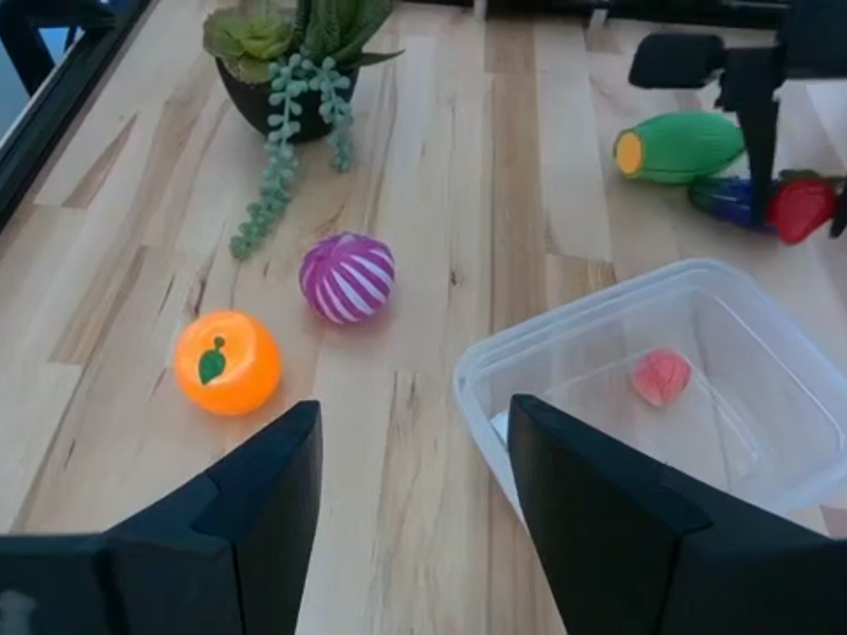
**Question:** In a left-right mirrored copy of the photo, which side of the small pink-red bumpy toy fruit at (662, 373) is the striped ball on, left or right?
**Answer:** right

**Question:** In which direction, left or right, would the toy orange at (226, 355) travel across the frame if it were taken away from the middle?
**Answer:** left

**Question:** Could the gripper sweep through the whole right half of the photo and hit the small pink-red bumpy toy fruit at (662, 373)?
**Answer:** yes

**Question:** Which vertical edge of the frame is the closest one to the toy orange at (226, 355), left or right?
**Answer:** left

